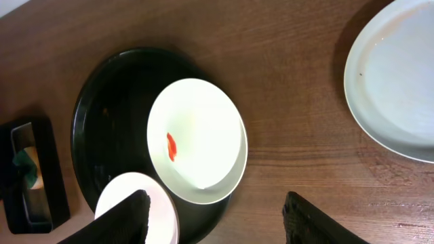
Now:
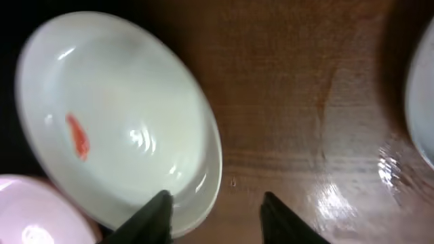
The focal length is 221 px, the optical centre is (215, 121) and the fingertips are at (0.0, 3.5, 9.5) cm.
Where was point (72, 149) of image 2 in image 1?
[168, 154]
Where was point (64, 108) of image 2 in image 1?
[166, 130]
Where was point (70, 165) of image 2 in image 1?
[166, 163]
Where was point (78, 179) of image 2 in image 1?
[169, 172]
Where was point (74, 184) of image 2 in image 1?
[167, 174]
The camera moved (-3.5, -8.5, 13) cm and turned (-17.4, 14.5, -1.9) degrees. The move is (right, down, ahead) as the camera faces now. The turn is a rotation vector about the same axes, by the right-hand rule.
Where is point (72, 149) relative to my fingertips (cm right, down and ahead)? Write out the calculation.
Match in image 1: (168, 154)
Lens distortion: small
Without the rotation = (168, 154) rotated by (17.4, -14.5, 1.9) degrees = (104, 83)
Shift in y = 83 - 149 = -66 px
Pixels from centre = 83 - 121 = -38 px
Depth = (focal length × move down - pixels from centre × move ahead) / shift = (221 × (-8.5) - (-38) × 13) / (-66) = (-1878.5 - (-494)) / (-66) = -1384.5 / (-66) = 21.0 cm
Right of the camera = (x - centre x) × depth / focal length = (72 - 215) × 21.0 / 221 = -13.6 cm
Down from the camera = (y - centre y) × depth / focal length = (149 - 121) × 21.0 / 221 = 2.7 cm
Offset = (right, down, depth) - fingertips = (-13.6, 2.7, 21.0) - (0.0, 3.5, 9.5) = (-13.6, -0.8, 11.5) cm
Between the fingers? no
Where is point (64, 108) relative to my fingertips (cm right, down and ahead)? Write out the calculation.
Match in image 1: (166, 130)
Lens distortion: small
Without the rotation = (166, 130) rotated by (17.4, -14.5, 1.9) degrees = (100, 56)
Shift in y = 56 - 108 = -52 px
Pixels from centre = 56 - 121 = -65 px
Depth = (focal length × move down - pixels from centre × move ahead) / shift = (221 × (-8.5) - (-65) × 13) / (-52) = (-1878.5 - (-845)) / (-52) = -1033.5 / (-52) = 19.9 cm
Right of the camera = (x - centre x) × depth / focal length = (64 - 215) × 19.9 / 221 = -13.6 cm
Down from the camera = (y - centre y) × depth / focal length = (108 - 121) × 19.9 / 221 = -1.2 cm
Offset = (right, down, depth) - fingertips = (-13.6, -1.2, 19.9) - (0.0, 3.5, 9.5) = (-13.6, -4.7, 10.4) cm
Between the fingers? no
